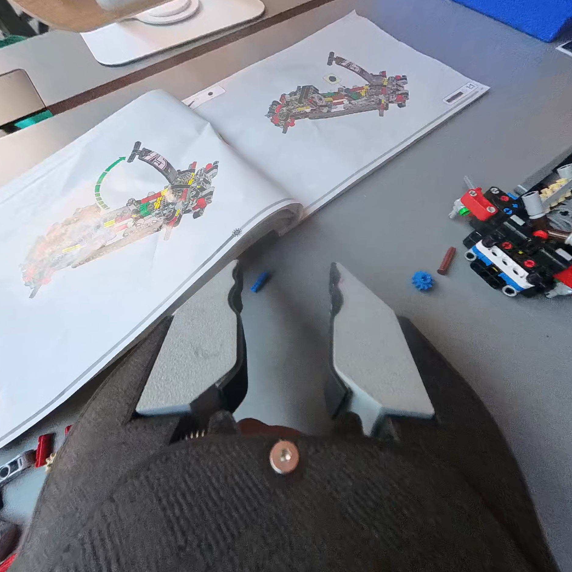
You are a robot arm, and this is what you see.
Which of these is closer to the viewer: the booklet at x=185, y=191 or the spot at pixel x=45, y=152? the booklet at x=185, y=191
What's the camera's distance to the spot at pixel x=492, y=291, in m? 0.167 meters
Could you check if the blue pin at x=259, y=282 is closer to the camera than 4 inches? no
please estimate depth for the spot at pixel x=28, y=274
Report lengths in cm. 17.1 centimeters
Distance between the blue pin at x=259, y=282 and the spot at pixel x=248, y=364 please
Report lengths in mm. 55 millimeters
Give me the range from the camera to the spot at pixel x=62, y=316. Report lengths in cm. 15.4 centimeters
